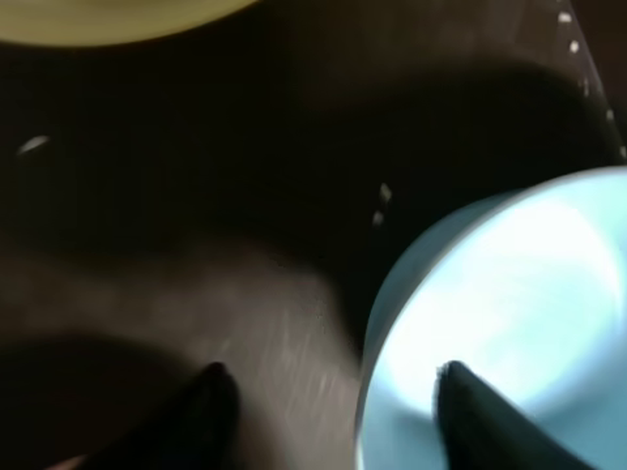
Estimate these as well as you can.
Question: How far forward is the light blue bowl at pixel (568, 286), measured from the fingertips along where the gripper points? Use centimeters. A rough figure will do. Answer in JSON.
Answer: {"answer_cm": 5}

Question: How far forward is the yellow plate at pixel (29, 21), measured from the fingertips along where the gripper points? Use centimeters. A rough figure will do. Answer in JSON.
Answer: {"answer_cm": 5}

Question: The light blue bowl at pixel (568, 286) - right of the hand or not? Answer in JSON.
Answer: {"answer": true}

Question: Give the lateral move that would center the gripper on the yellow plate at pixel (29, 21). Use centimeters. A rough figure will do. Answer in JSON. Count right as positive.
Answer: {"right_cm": -8}

